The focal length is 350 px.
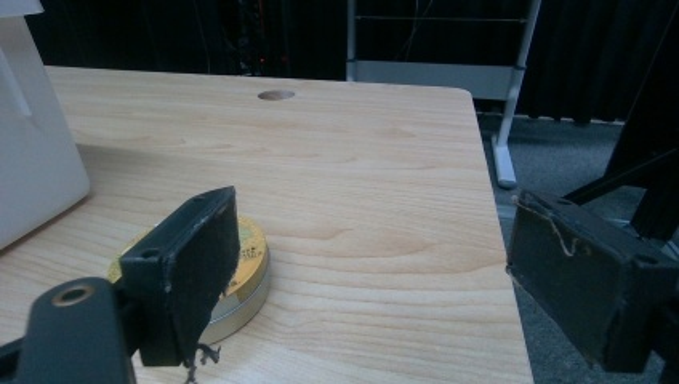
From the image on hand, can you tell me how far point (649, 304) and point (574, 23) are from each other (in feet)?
6.756

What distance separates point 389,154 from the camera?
0.309 meters

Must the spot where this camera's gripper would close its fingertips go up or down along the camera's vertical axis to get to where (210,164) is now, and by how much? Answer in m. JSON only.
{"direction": "up", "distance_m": 0.030}

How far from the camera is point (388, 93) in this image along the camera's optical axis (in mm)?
466

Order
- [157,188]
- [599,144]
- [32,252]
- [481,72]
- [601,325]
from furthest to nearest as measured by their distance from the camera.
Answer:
[599,144] → [481,72] → [157,188] → [32,252] → [601,325]

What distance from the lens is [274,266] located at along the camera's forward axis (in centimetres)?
19.1

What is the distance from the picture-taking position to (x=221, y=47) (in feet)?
5.974

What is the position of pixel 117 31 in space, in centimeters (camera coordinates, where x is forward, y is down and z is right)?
(180.7, -84.1, -115.8)

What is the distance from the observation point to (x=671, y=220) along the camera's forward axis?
105.7 centimetres

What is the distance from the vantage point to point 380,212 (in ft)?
0.771

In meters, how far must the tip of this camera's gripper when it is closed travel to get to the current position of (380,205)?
0.130

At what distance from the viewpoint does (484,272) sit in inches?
7.36

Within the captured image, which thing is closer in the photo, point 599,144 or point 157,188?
point 157,188

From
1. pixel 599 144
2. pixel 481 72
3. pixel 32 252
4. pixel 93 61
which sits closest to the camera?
pixel 32 252

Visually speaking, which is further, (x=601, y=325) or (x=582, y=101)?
(x=582, y=101)

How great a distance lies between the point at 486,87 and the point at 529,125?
67.0 centimetres

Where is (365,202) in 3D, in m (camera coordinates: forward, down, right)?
(0.245, 0.008, 0.019)

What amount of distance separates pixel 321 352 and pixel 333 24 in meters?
1.844

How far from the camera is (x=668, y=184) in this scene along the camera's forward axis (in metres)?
1.019

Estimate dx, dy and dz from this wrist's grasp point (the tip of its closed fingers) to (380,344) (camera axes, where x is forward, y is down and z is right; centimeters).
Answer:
(3.7, 5.9, 0.9)

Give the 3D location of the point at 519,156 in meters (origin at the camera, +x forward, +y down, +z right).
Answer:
(1.608, -0.165, 0.838)

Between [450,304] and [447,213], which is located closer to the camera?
[450,304]

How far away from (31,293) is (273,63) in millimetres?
1857

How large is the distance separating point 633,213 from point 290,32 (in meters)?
1.667

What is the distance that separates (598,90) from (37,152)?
86.07 inches

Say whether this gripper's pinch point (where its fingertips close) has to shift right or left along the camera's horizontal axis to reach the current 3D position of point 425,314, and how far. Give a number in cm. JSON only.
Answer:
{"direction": "right", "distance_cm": 3.2}

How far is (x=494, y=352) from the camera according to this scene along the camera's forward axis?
14.7 centimetres
